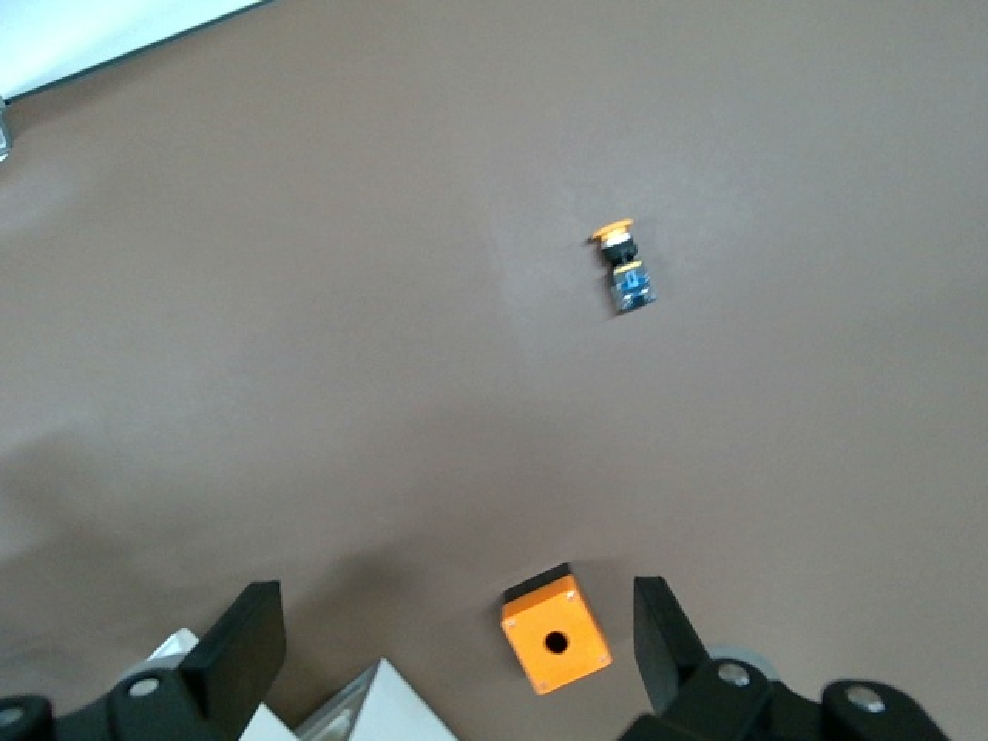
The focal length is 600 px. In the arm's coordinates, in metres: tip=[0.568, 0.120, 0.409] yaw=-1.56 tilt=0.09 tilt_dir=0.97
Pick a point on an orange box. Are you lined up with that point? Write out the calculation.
Orange box: pixel (553, 633)
Where the gripper would land: (514, 406)
Gap right in the picture ≈ 0.035 m
Gap up in the picture ≈ -0.201 m
Picture right, in the arm's axes = (cos(yaw), sin(yaw)) = (cos(-1.56), sin(-1.56)) = (0.011, -1.000)
Picture up, in the arm's axes = (-sin(yaw), cos(yaw)) = (1.000, 0.011)
Move = gap right × picture right + gap up × picture up = 0.035 × (0.011, -1.000) + (-0.201) × (1.000, 0.011) = (-0.201, -0.037) m
New position = tip + move = (0.568, 0.120) + (-0.201, -0.037) = (0.367, 0.083) m
Distance to move = √((-0.201)² + (-0.037)²) = 0.204 m
Lined up (within 0.02 m)? 0.204 ≥ 0.02, so no
